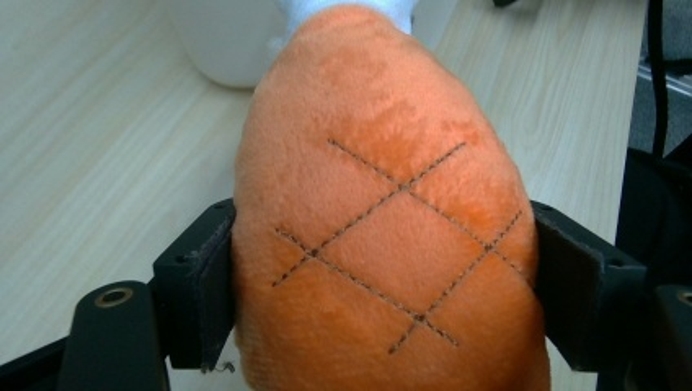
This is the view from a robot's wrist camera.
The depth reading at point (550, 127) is 10 in.
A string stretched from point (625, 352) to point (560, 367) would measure 6 in.
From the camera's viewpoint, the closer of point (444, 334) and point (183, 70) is point (444, 334).
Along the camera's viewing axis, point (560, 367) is 8 in out.
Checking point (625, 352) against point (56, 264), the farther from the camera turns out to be point (56, 264).
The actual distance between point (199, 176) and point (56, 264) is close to 3 in.
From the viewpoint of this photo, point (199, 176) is 9 in away.
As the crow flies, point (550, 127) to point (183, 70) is 10 in.
